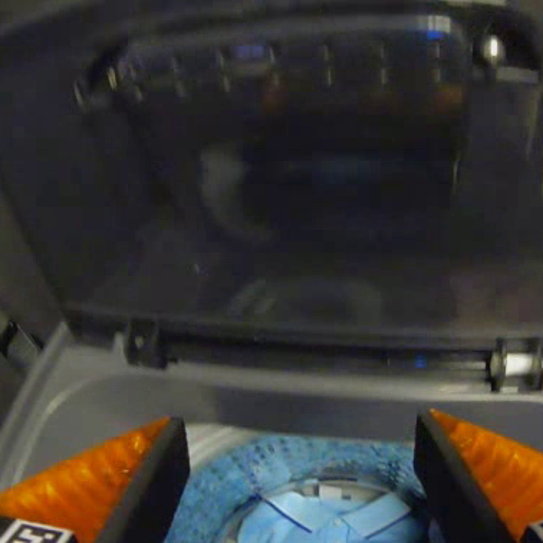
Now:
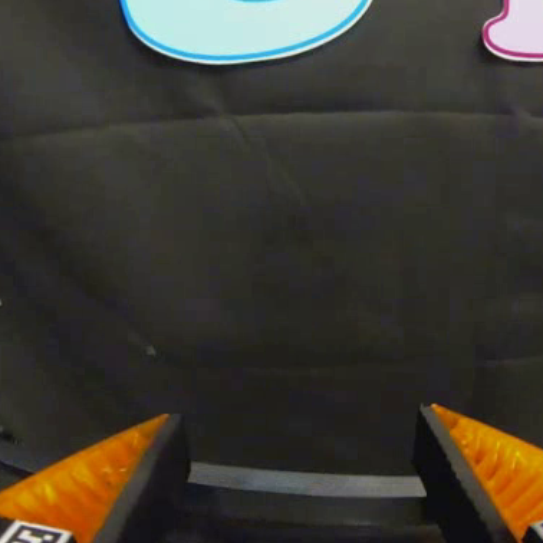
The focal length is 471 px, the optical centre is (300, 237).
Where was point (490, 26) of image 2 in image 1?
out of view
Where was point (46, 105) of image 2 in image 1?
out of view
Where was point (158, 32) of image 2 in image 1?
out of view
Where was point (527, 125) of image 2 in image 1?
out of view
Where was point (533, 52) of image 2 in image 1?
out of view
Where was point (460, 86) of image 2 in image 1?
out of view
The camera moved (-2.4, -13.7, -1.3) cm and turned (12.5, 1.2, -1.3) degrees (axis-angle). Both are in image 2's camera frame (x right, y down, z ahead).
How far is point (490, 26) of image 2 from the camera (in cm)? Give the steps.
Match in image 1: out of view, so can't triangulate
Estimated depth ≈ 42.2 cm
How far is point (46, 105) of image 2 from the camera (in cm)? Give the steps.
Match in image 1: out of view, so can't triangulate
Estimated depth ≈ 48.4 cm
